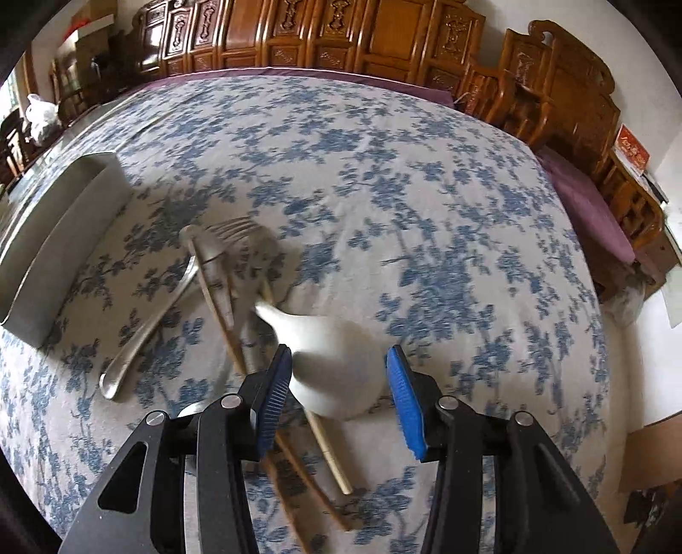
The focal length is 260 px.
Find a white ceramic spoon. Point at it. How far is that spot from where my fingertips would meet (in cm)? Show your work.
Where the fingertips would meet: at (341, 360), depth ~ 12.9 cm
White ceramic spoon: at (333, 362), depth ~ 12.6 cm
Ahead = object depth - fingertip depth = 12.6 - 12.9 = -0.3 cm
Right of the fingertips ~ -0.4 cm
Down from the fingertips ~ 0.1 cm
Straight-line distance = sqrt(ahead**2 + right**2 + down**2) = sqrt((-0.3)**2 + (-0.4)**2 + 0.1**2) = 0.5 cm
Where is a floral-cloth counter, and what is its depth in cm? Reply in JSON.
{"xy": [426, 212], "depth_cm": 22.2}
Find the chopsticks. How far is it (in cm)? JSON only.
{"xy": [224, 330], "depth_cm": 14.4}
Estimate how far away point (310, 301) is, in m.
0.167
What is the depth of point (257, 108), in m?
0.316
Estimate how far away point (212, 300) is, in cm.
14.8
